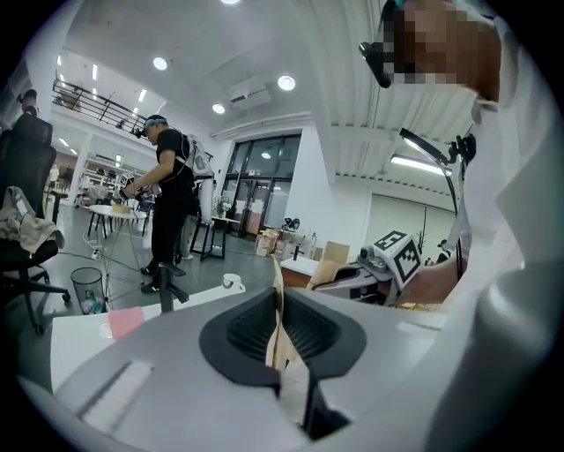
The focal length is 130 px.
How much farther away does the point at [218, 120] sit than the cup at [232, 282] (cm)? -> 466 centimeters
How much farther away does the point at [263, 131] sit than the point at [357, 290] (cm)? -> 472 centimeters
How much farther away does the point at [295, 115] sit than the point at [380, 286] (cm)? -> 377 centimeters
How far into the scene is the point at [258, 218], counting from the camera (cm)? -> 508 centimeters
Range to the point at [279, 208] (cm)? -> 477 centimeters
I want to know how far the cup at [232, 282] is from the point at [380, 286]. Report lengths in cm. -> 49 centimeters
